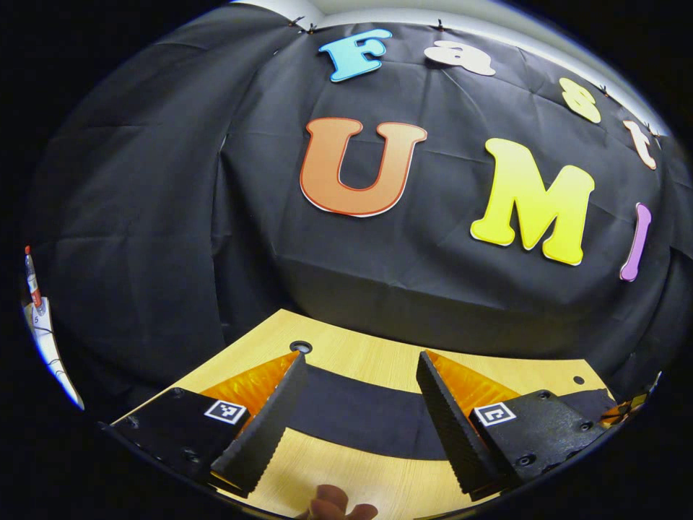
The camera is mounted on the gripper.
Can you tell how far the surface at (463,343) is from the camera in centimeters? Round it. Number only.
54
How do the surface at (261,152) and the surface at (507,347) compare, which is closer to the camera?
surface at (507,347)
Compared with the surface at (481,332), is the surface at (242,168) farther from the camera?
Yes
Report the depth value at the surface at (355,345). (in centimeters) Round it. Number only.
56
What's the length of the vector from the surface at (481,332) to the surface at (507,347) in centimeters? Round it. Number only.
12
Estimate the distance between the camera and the surface at (484,162). (in centimeters) Round it. Number only.
43
Could you tell me how far apart the surface at (261,152) and the surface at (484,162) really are in centimeters? Round it. Number only.
62
